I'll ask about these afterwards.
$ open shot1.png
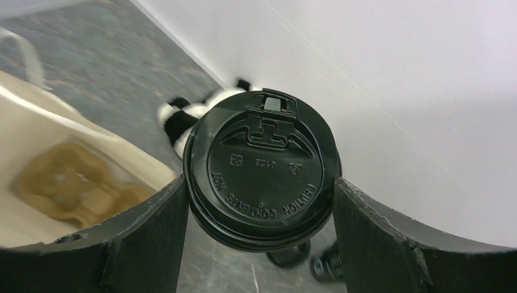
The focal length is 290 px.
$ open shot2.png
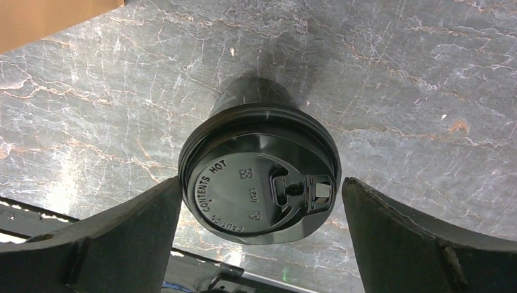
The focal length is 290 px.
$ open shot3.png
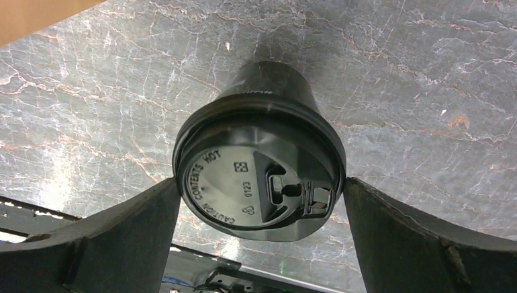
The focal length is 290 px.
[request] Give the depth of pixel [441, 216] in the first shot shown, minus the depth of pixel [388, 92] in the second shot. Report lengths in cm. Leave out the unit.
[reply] 40.4
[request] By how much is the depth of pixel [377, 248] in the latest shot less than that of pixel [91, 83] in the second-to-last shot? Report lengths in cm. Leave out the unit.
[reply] 11.8
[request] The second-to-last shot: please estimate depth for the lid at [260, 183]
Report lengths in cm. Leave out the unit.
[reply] 14.1
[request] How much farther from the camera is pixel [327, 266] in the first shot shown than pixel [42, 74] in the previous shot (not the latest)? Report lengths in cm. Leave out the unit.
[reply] 31.9
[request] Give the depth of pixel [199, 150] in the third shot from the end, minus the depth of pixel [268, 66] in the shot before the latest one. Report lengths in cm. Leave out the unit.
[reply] -7.8
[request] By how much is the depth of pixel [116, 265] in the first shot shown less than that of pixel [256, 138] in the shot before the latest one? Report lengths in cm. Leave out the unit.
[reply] 6.1
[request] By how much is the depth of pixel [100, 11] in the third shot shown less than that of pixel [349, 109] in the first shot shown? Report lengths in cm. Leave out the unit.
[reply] 44.0
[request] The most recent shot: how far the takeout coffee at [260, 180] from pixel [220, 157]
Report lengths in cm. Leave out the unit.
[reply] 2.0
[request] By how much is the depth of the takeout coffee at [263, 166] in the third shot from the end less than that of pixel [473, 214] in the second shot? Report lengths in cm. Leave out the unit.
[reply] 17.6
